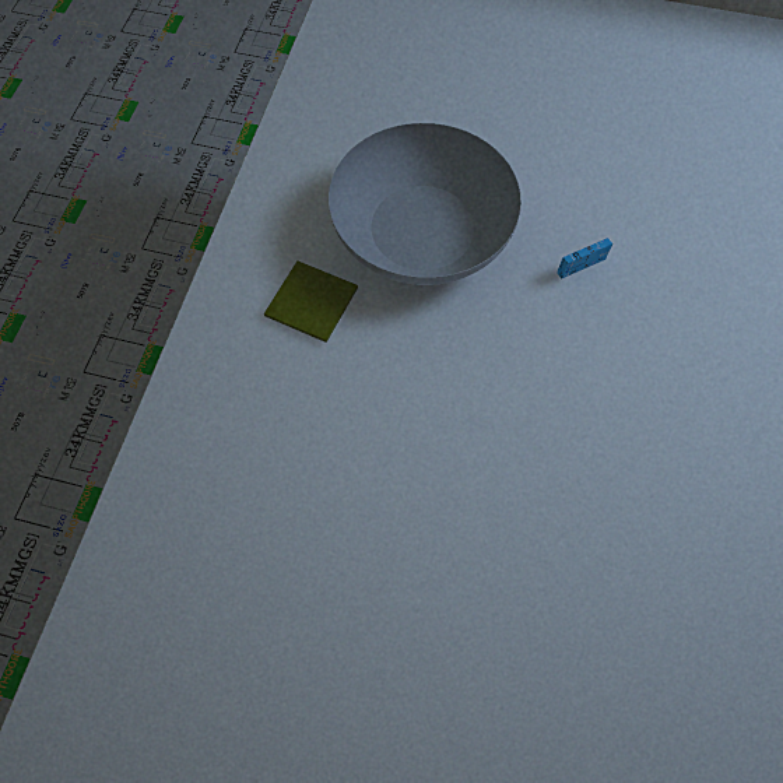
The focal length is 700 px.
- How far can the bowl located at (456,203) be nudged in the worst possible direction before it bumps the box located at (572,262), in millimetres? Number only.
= 72
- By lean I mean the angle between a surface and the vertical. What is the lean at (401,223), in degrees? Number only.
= 90
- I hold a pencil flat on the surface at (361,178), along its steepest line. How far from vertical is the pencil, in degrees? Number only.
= 45
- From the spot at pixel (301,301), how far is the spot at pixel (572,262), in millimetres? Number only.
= 357
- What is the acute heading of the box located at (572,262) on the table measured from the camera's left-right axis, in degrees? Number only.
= 26
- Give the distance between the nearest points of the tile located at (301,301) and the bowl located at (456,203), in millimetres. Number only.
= 30
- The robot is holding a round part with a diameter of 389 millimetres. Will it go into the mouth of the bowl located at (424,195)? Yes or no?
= No.
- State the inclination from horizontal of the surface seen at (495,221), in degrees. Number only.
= 39
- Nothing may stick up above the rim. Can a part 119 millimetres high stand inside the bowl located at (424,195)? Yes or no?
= No.
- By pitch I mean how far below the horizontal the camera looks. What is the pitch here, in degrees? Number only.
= 66
